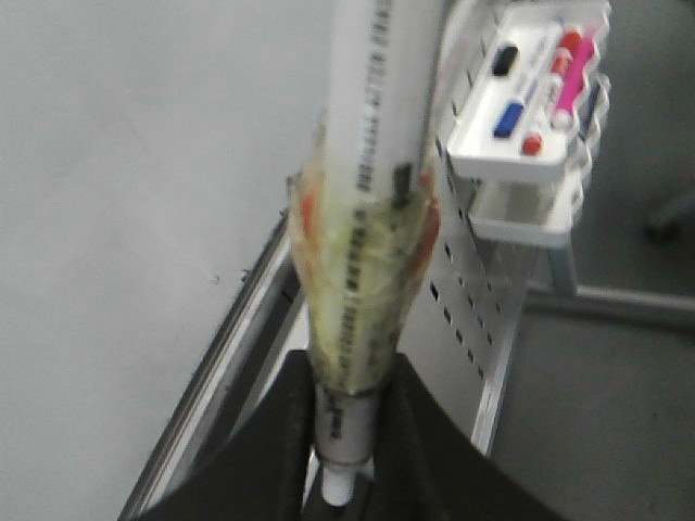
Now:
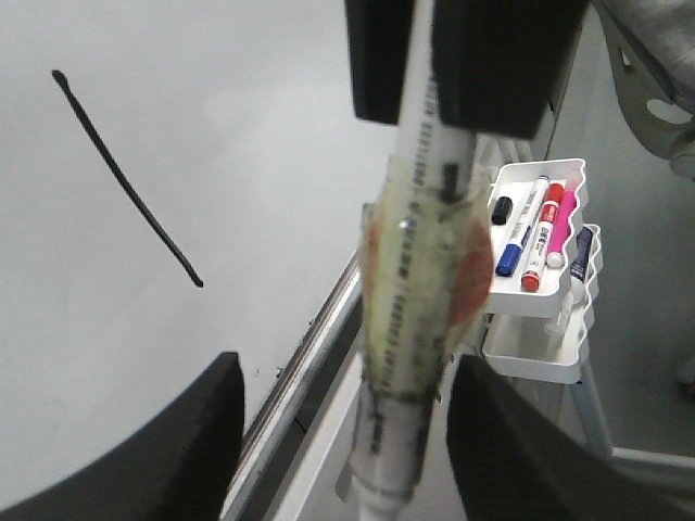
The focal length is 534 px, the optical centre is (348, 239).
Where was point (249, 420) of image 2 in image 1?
[212, 333]
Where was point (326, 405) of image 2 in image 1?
[301, 301]
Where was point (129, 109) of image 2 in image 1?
out of view
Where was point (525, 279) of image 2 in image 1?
[525, 141]
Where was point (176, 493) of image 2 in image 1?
on the gripper
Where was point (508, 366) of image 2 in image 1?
[493, 231]
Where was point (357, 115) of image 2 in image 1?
moved
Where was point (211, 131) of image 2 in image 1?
out of view
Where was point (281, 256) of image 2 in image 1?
[243, 137]
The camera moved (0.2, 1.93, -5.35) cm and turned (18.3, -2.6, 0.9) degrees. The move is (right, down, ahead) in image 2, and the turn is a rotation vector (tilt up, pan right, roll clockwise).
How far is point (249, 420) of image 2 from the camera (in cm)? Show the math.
Same point in image 1: (212, 333)
Lens distortion: small
Corrected for the turn = (212, 333) rotated by (-18.3, 2.6, -0.9) degrees = (226, 526)
Disparity in y = 526 - 420 = 106 px
Pixels from centre = 526 - 239 = 287 px
Depth = (focal length * move down - pixels from centre * move ahead) / disparity = (534 * 1.93 - 287 * (-5.35)) / 106 = (1030.62 - (-1535.45)) / 106 = 2566.07 / 106 = 24.2 cm
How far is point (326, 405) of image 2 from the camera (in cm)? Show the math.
Same point in image 1: (301, 301)
Lens distortion: small
Corrected for the turn = (301, 301) rotated by (-18.3, 2.6, -0.9) degrees = (325, 487)
Disparity in y = 487 - 405 = 82 px
Pixels from centre = 487 - 239 = 248 px
Depth = (focal length * move down - pixels from centre * move ahead) / disparity = (534 * 1.93 - 248 * (-5.35)) / 82 = (1030.62 - (-1326.8)) / 82 = 2357.42 / 82 = 28.7 cm
